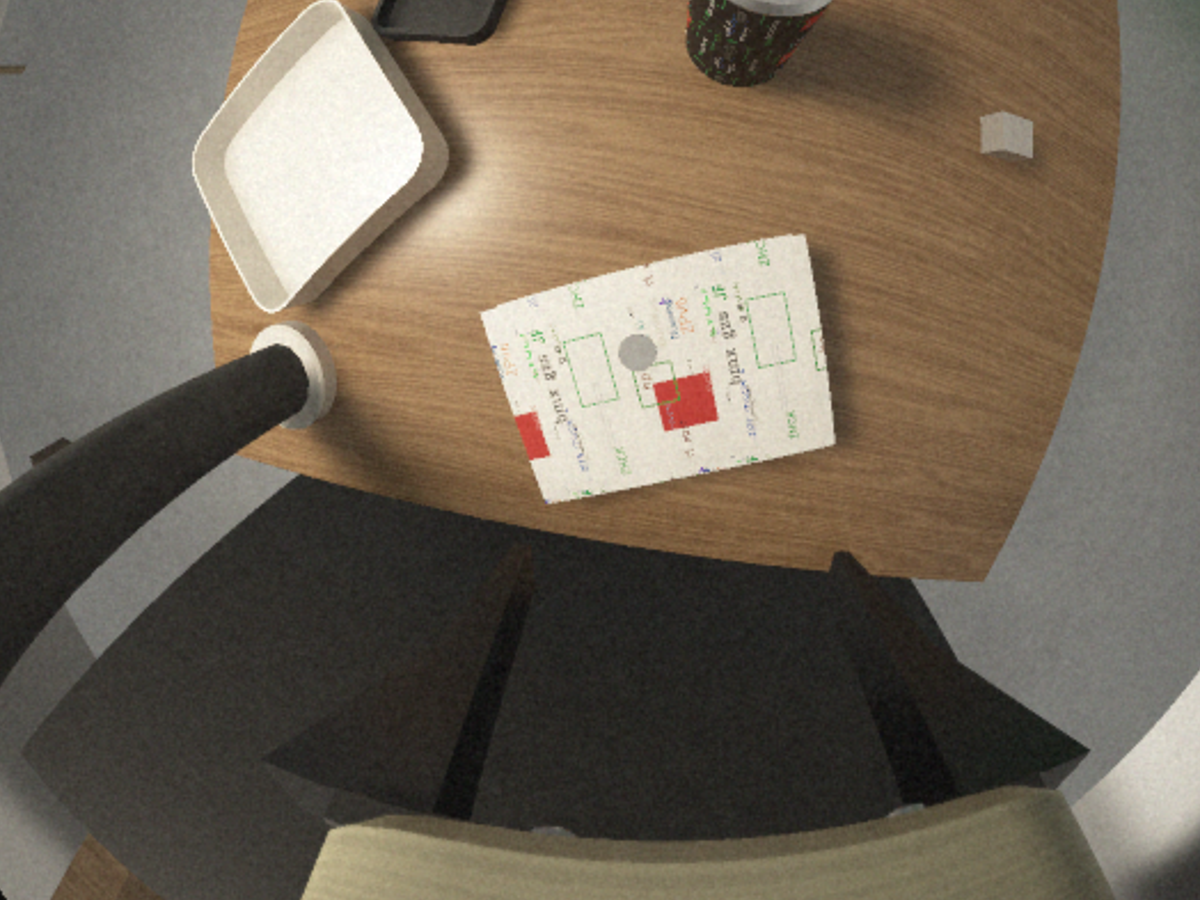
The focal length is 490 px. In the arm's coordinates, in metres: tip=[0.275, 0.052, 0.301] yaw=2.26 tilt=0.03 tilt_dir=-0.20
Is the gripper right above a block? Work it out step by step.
Block: at (1006, 136)
Spot straight below the gripper: (673, 357)
Gap right in the picture ≈ 0.220 m
Gap up in the picture ≈ 0.175 m
Picture right, in the arm's axes = (cos(yaw), sin(yaw)) = (cos(2.26), sin(2.26)) = (-0.636, 0.772)
Picture up, in the arm's axes = (-sin(yaw), cos(yaw)) = (-0.772, -0.636)
Move = gap right × picture right + gap up × picture up = 0.220 × (-0.636, 0.772) + 0.175 × (-0.772, -0.636) = (-0.275, 0.059) m
New position = tip + move = (0.275, 0.052) + (-0.275, 0.059) = (0.000, 0.111) m
Length of the move = √((-0.275)² + 0.059²) = 0.281 m
Lined up (within 0.02 m)? 0.281 ≥ 0.02, so no
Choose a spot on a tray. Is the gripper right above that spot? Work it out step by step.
Tray: at (314, 156)
Spot straight below the gripper: (673, 357)
Gap right in the picture ≈ -0.272 m
Gap up in the picture ≈ 0.148 m
Picture right, in the arm's axes = (cos(yaw), sin(yaw)) = (cos(2.26), sin(2.26)) = (-0.636, 0.772)
Picture up, in the arm's axes = (-sin(yaw), cos(yaw)) = (-0.772, -0.636)
Move = gap right × picture right + gap up × picture up = -0.272 × (-0.636, 0.772) + 0.148 × (-0.772, -0.636) = (0.059, -0.304) m
New position = tip + move = (0.275, 0.052) + (0.059, -0.304) = (0.334, -0.252) m
Length of the move = √(0.059² + (-0.304)²) = 0.310 m
Lined up (within 0.02 m)? 0.310 ≥ 0.02, so no
